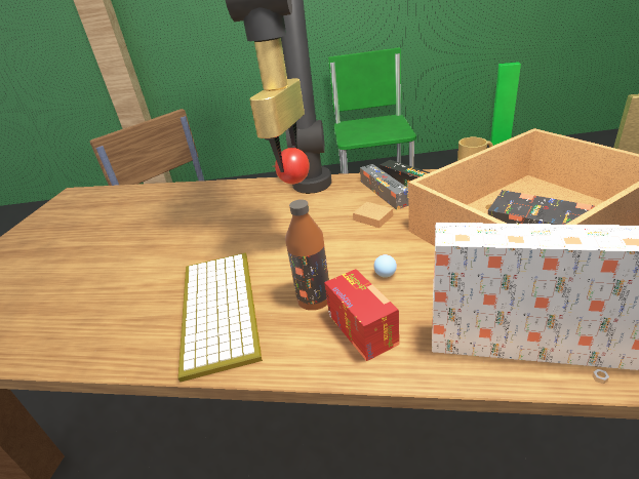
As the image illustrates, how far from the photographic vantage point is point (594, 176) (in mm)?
930

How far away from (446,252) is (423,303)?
0.22m

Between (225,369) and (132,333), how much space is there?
0.22m

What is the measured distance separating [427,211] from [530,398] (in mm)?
397

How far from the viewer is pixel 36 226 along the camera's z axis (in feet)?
3.84

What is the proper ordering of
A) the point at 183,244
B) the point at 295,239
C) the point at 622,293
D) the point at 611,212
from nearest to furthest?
the point at 622,293 → the point at 295,239 → the point at 611,212 → the point at 183,244

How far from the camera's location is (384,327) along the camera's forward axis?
0.63 m

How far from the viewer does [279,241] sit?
3.144ft

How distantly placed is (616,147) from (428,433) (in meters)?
1.34

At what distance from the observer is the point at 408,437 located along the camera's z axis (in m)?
1.38

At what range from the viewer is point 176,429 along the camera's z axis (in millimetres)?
1506

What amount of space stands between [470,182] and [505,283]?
461 mm

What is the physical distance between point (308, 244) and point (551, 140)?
679 mm

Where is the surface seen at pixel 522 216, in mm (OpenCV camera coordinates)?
(411, -46, 854)

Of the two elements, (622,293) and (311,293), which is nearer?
(622,293)

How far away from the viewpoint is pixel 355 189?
112.7cm

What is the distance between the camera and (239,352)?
673mm

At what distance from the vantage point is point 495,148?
955mm

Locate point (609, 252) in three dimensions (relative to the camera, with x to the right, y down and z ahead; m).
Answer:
(0.338, 0.016, 0.493)

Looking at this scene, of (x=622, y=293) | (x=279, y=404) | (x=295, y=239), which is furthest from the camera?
(x=279, y=404)

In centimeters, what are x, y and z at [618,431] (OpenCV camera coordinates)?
(93.1, 59.6, 131.7)

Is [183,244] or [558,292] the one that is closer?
[558,292]

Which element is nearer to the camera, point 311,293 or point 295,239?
point 295,239
